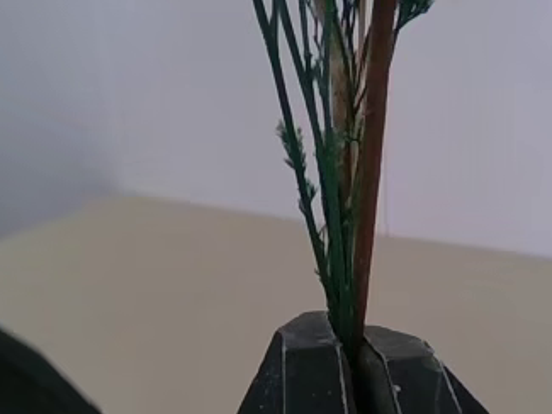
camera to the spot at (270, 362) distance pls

Looks like 76 mm.

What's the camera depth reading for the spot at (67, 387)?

The camera is 159 mm from the spot at (67, 387).

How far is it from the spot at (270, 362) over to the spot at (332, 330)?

Somewhere around 11 mm.

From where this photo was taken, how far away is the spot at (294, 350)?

About 78 mm from the camera.

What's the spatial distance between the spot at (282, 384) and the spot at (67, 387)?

approx 104 mm

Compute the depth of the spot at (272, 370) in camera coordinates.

I'd say 74 mm.

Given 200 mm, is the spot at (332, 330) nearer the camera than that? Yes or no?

Yes.

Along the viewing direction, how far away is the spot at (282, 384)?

72 mm.

